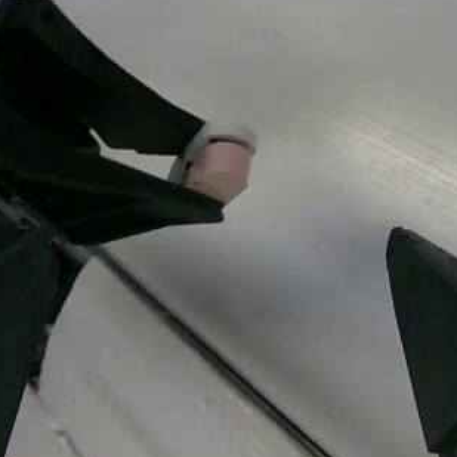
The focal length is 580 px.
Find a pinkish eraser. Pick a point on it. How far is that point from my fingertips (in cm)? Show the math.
Where the fingertips would meet: pixel (219, 240), depth ≈ 14.9 cm
Pinkish eraser: pixel (218, 173), depth ≈ 25.8 cm
Forward = object depth - fingertip depth = 25.8 - 14.9 = 10.9 cm
Right of the fingertips ≈ -0.5 cm
Down from the fingertips ≈ -1.6 cm
Total distance = √(forward² + right² + down²) = √(10.9² + (-0.5)² + (-1.6)²) = 11.0 cm
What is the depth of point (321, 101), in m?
0.430
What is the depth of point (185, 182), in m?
0.275
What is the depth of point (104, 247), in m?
0.537
